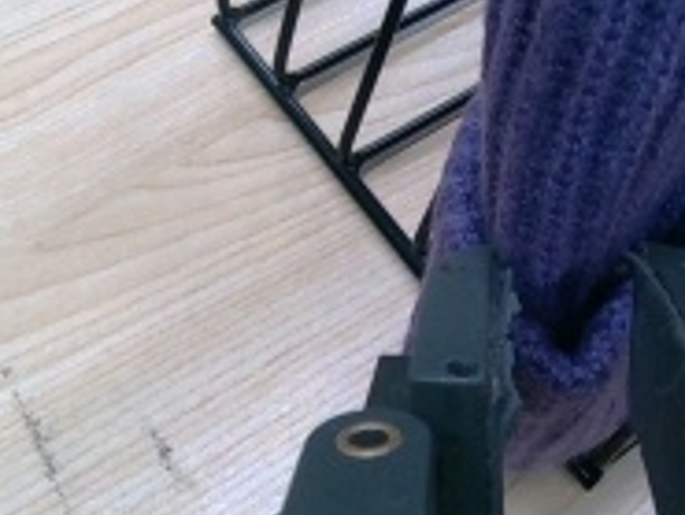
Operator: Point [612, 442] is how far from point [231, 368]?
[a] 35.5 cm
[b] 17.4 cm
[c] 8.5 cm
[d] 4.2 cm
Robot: c
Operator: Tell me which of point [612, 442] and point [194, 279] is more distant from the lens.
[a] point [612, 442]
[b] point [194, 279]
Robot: b
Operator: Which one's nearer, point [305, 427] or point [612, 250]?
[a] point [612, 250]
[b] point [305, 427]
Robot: a
